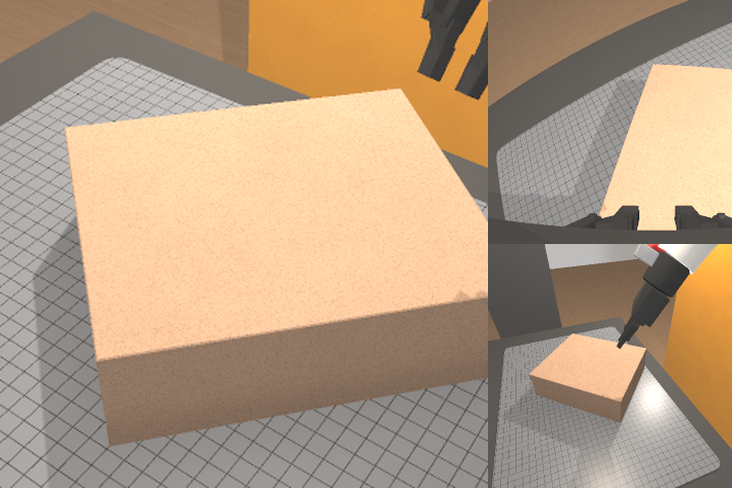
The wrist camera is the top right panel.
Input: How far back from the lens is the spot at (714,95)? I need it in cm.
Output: 28.2 cm
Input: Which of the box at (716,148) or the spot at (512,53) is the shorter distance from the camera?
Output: the box at (716,148)
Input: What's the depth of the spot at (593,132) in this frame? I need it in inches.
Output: 16.4 in
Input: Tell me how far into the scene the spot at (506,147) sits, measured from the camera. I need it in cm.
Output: 47.7 cm
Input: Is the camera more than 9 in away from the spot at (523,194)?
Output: yes
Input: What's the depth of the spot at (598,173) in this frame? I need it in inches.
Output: 14.6 in
